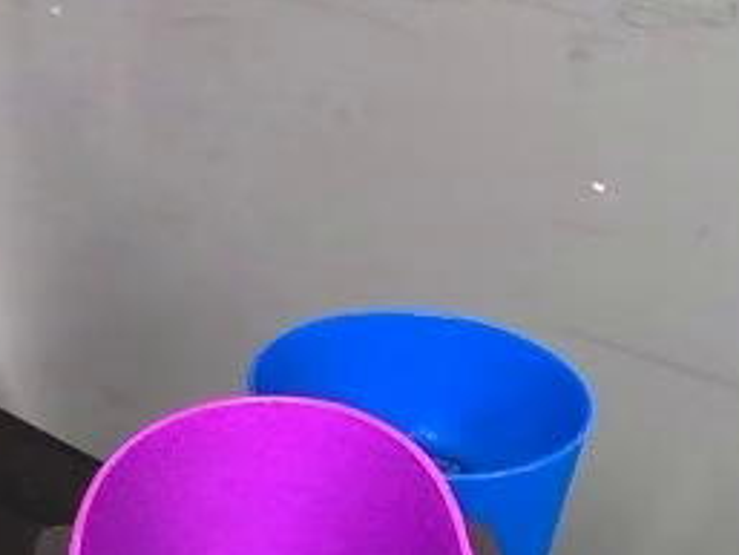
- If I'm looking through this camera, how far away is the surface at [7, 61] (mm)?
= 831
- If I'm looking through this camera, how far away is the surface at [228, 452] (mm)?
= 166
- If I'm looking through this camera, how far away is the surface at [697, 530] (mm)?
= 662
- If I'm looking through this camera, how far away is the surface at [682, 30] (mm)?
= 537
